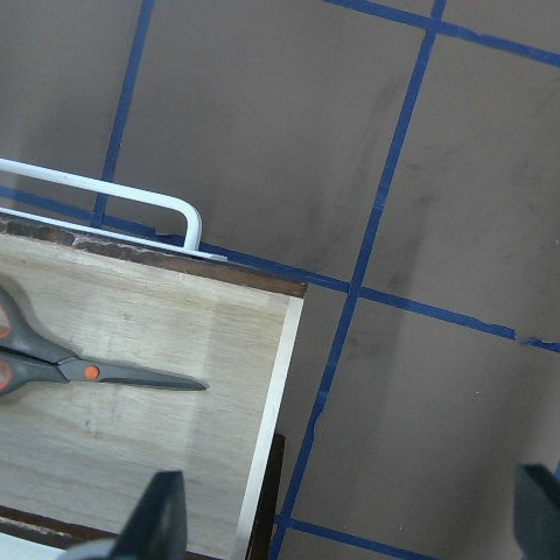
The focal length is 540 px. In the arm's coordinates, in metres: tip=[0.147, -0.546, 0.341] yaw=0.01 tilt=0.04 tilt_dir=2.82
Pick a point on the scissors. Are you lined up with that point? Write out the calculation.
Scissors: pixel (6, 355)
Where the gripper would land: (333, 312)
Offset right in the image ≈ -0.233 m
Offset up in the image ≈ -0.010 m
Image right, in the arm's axes = (cos(yaw), sin(yaw)) = (cos(0.01), sin(0.01)) = (1.000, 0.010)
Image up, in the arm's axes = (-sin(yaw), cos(yaw)) = (-0.010, 1.000)
Move = offset right * image right + offset up * image up = -0.233 * (1.000, 0.010) + (-0.010) * (-0.010, 1.000) = (-0.233, -0.012) m
Goal = tip + move = (0.147, -0.546) + (-0.233, -0.012) = (-0.086, -0.558) m
Distance to move = sqrt((-0.233)^2 + (-0.012)^2) = 0.233 m
Lined up (within 0.02 m)? 0.233 >= 0.02, so no
